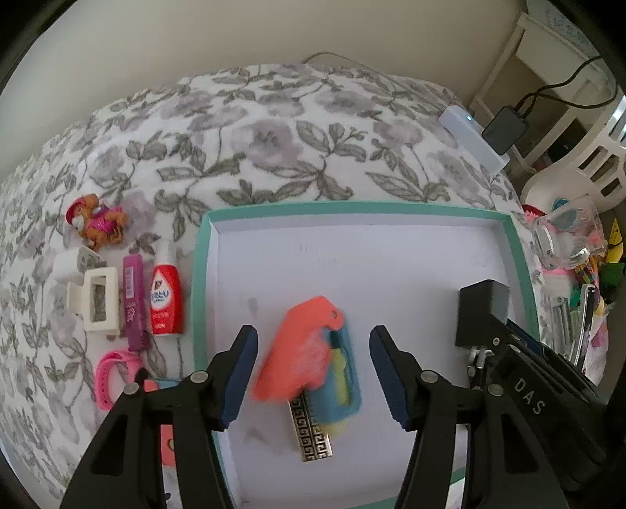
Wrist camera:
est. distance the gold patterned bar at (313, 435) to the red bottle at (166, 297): 13.6 cm.
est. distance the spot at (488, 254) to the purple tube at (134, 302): 33.3 cm.
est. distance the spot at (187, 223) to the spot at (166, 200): 3.2 cm.
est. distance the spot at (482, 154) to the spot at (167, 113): 43.2 cm.
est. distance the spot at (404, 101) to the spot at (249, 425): 42.5 cm.
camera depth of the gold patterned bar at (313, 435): 12.8 cm.
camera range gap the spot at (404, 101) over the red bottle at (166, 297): 12.6 cm.
